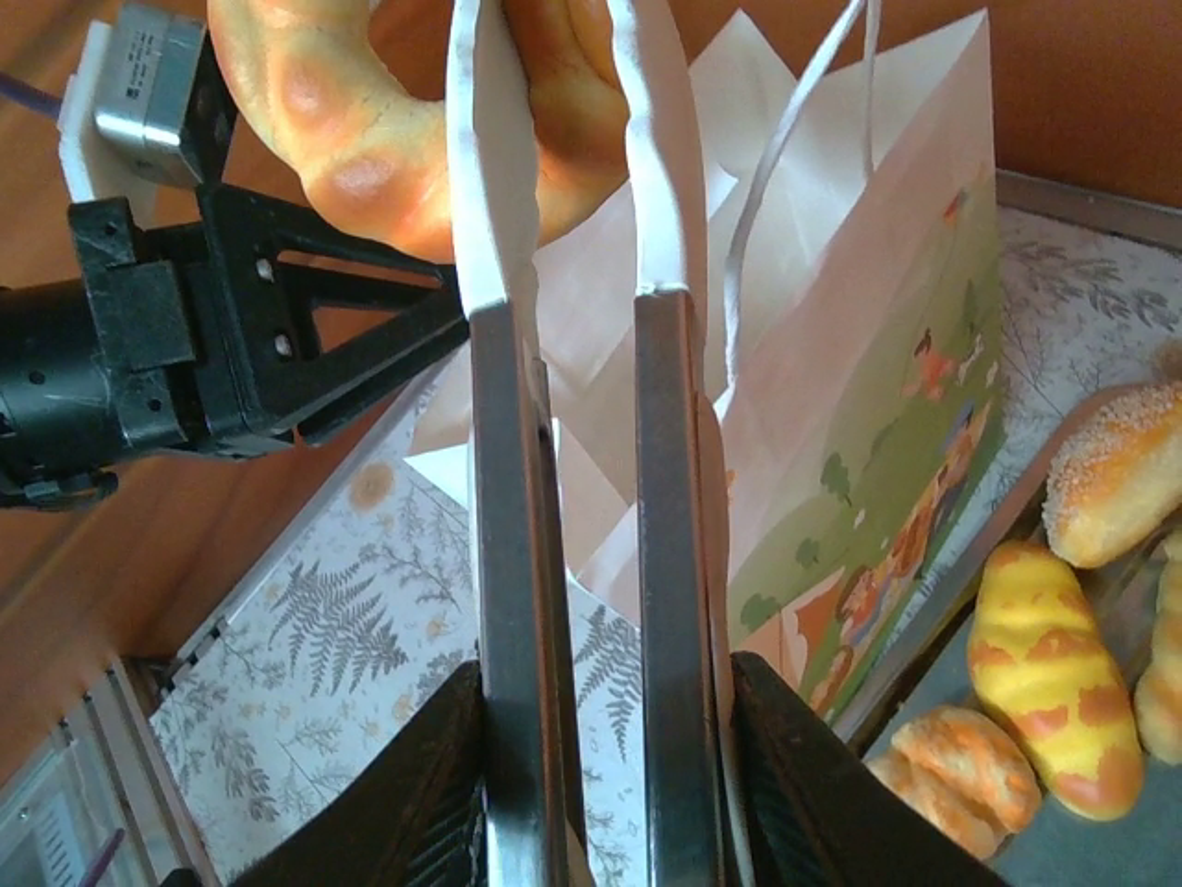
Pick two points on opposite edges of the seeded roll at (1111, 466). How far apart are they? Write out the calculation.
Physical span ≈ 7.8 cm
Edge pixels: (1111, 398), (1111, 558)
Apparent span = 558 − 398 = 160 px
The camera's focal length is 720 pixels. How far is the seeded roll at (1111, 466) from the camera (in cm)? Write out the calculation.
Distance from the camera = focal length × physical span / apparent span = 720 × 7.8 / 160 = 35.1 cm
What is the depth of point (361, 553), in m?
0.58
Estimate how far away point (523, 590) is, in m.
0.08
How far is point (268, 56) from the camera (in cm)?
15.1
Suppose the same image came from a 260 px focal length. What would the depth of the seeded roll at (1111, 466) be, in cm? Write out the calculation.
Distance from the camera = focal length × physical span / apparent span = 260 × 7.8 / 160 = 12.7 cm
